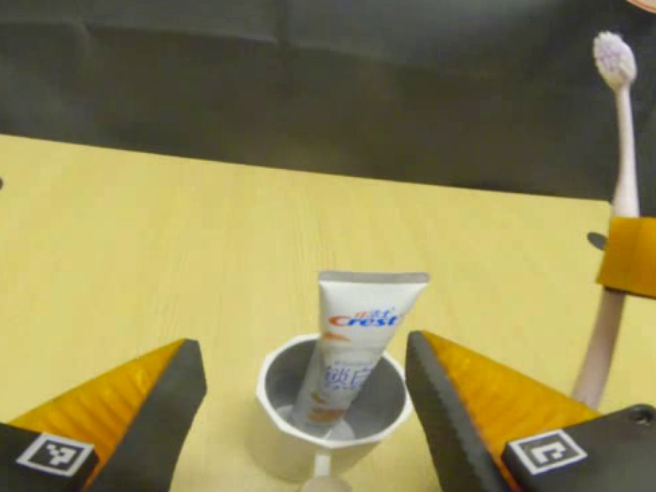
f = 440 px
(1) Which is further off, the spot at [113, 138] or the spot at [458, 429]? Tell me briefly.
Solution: The spot at [113, 138] is farther.
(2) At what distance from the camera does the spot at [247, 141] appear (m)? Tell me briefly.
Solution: Maybe 0.592 m.
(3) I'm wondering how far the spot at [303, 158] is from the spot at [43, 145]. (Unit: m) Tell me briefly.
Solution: Just about 0.391 m.
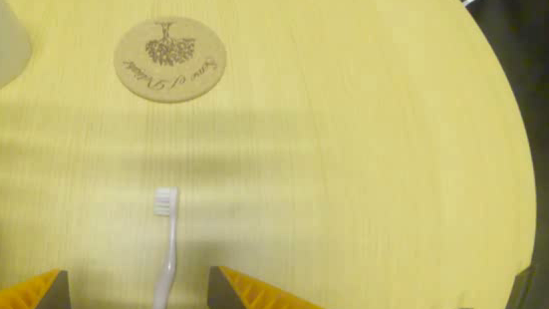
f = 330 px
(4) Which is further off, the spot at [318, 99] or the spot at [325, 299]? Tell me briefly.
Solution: The spot at [318, 99] is farther.
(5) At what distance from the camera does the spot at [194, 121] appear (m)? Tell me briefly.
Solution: Maybe 0.209 m.
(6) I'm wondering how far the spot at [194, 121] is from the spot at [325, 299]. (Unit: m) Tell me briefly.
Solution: Just about 0.163 m.
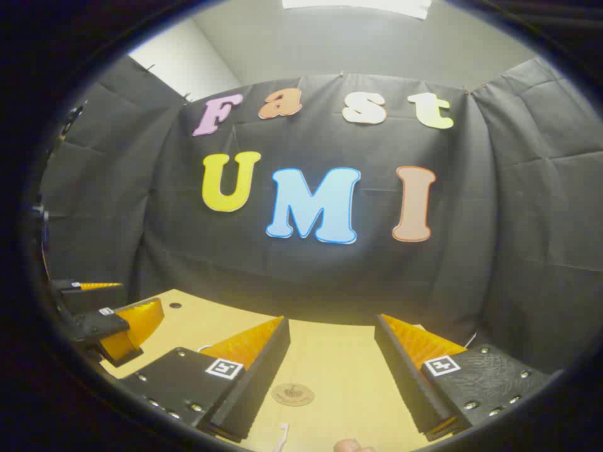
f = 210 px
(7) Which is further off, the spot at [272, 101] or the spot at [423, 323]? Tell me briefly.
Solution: The spot at [272, 101] is farther.
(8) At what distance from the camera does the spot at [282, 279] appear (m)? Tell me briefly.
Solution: Maybe 0.765 m.
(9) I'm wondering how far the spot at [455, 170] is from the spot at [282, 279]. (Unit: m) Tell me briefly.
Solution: Just about 0.838 m.
